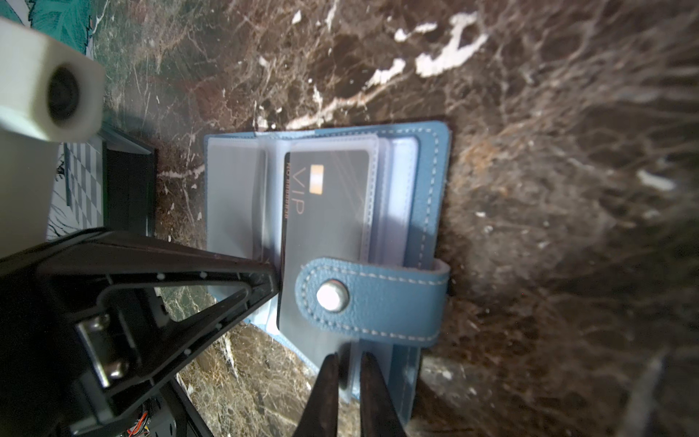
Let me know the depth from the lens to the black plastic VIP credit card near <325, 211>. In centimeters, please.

9.9

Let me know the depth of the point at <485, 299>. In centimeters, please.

7.6

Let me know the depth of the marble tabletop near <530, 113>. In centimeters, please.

6.7

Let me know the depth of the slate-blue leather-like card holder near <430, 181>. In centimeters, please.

7.8

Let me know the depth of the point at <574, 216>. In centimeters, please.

6.3

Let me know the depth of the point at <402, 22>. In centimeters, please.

8.6

